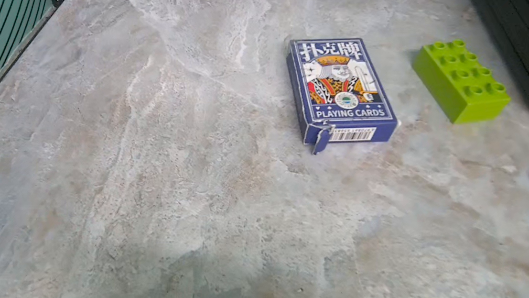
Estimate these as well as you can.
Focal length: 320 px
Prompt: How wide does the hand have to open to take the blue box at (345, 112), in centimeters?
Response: 6.4 cm

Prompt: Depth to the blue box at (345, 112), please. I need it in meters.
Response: 0.223 m

